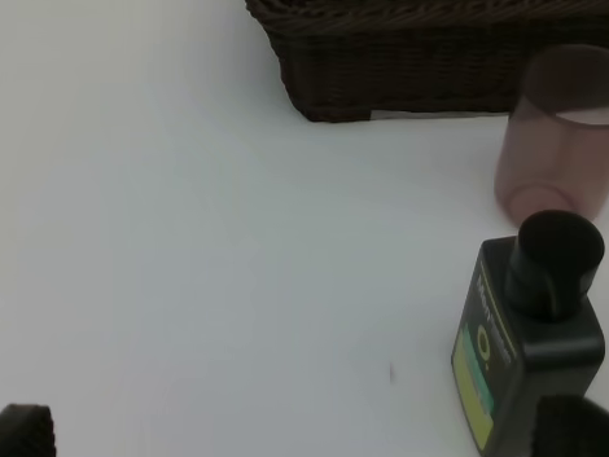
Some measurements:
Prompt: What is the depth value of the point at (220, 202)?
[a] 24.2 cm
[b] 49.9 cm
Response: [b]

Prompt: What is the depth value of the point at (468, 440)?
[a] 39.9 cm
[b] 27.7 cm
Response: [a]

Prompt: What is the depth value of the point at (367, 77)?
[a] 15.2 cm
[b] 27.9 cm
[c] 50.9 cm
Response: [c]

